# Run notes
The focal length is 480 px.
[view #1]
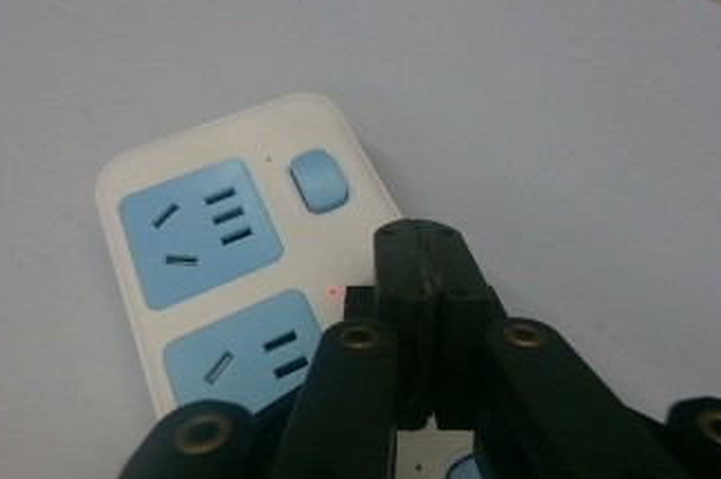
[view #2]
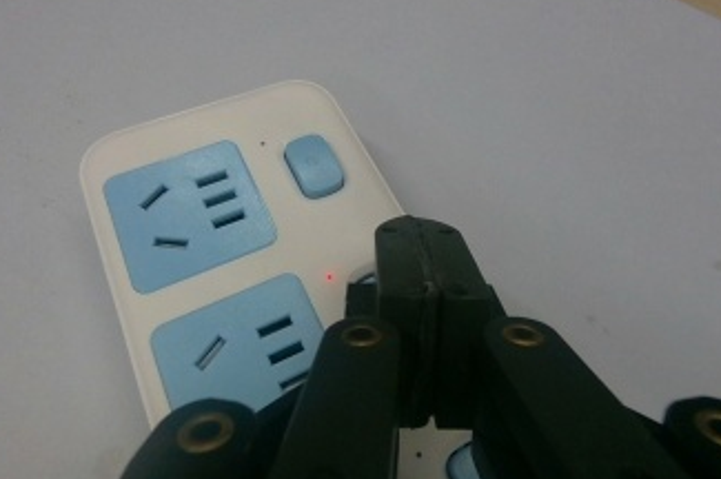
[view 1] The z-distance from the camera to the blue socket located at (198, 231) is 12.1 cm.
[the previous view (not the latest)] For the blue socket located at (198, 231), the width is 3.4 cm.
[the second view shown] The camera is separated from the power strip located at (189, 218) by 11.6 cm.
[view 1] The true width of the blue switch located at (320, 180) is 1.2 cm.
